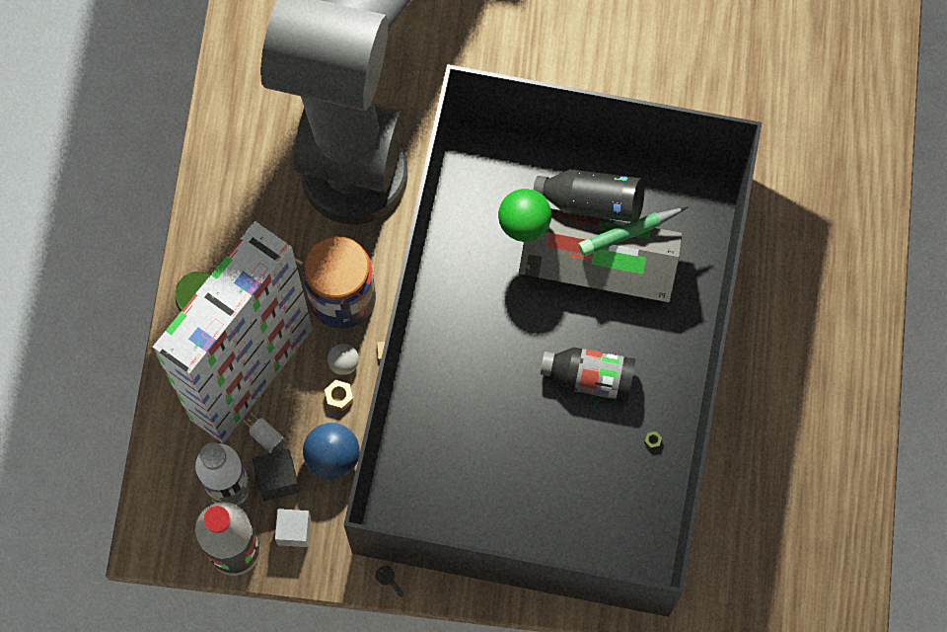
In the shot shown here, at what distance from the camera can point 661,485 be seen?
8.117ft

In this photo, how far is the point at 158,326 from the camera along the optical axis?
254.3cm

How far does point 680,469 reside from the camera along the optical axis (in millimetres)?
2480

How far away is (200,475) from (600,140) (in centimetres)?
68.9

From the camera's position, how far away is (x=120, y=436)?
3.281m

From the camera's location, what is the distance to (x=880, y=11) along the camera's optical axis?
2.683m

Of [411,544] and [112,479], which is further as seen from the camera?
[112,479]

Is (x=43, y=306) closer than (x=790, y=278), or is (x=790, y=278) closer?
(x=790, y=278)

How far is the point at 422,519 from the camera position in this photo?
246.0cm

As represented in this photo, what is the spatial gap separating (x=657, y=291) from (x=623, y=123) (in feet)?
0.725

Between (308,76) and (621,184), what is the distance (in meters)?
0.483

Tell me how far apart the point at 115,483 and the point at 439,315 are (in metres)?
0.941

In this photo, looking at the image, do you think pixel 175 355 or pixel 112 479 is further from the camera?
pixel 112 479

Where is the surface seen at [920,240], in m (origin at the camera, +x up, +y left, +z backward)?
(0.130, -0.771, -3.390)

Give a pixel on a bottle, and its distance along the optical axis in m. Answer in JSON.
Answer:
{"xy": [222, 474], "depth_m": 2.342}

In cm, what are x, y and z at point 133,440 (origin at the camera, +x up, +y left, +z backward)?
(-15.8, 43.1, -249.5)

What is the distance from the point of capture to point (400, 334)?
8.167 ft

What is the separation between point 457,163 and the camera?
2.610 m
